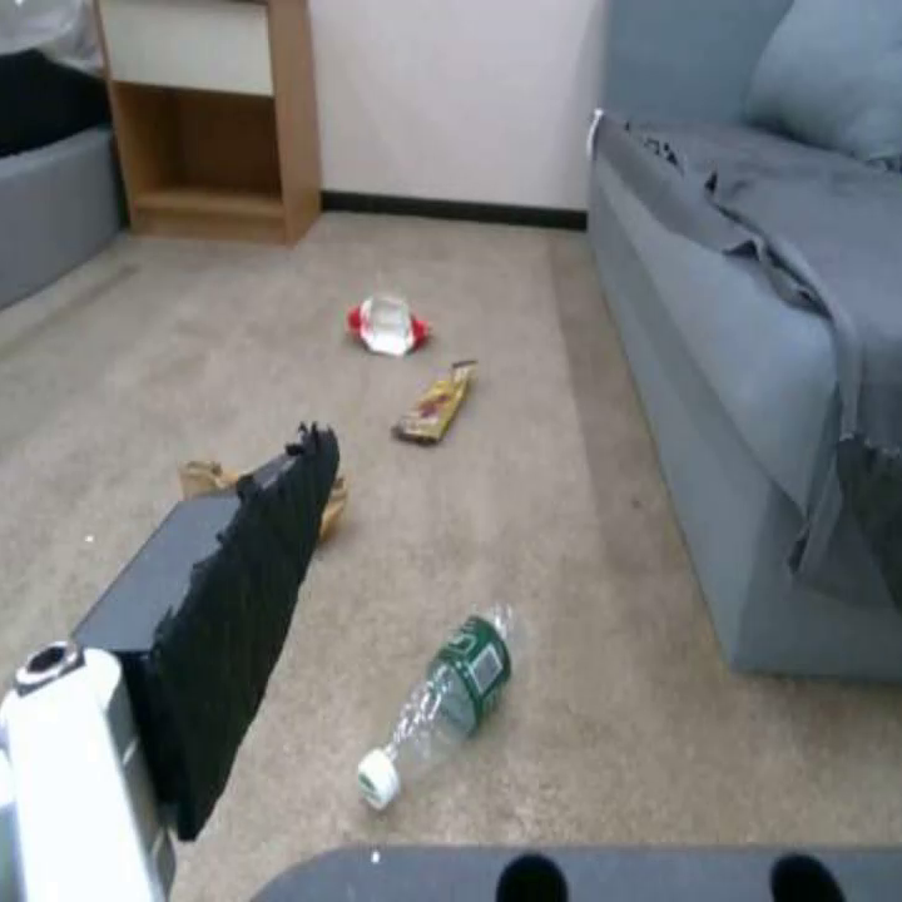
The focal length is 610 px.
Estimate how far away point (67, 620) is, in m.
0.624
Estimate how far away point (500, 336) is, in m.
1.257
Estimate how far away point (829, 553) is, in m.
0.490
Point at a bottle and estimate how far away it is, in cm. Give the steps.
Pixel: (445, 702)
Opposite edges: (413, 692), (472, 733)
Apparent size = sqrt((472 - 413)^2 + (733 - 692)^2) = 72 px
Real size ≈ 6.3 cm
Depth = focal length * real size / apparent size = 610 * 6.3 / 72 = 53.4 cm
